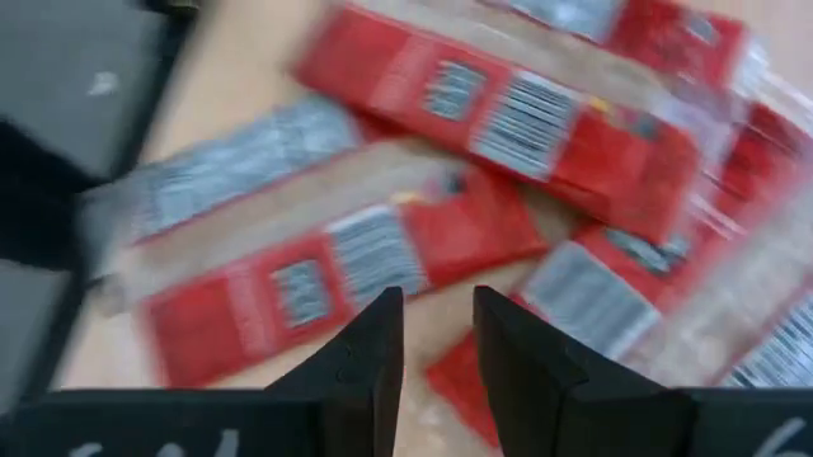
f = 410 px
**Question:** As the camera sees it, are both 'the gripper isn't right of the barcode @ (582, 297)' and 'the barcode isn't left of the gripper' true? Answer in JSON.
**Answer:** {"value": "yes"}

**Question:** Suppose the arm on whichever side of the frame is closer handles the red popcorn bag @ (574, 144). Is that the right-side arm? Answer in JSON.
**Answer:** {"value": "yes"}

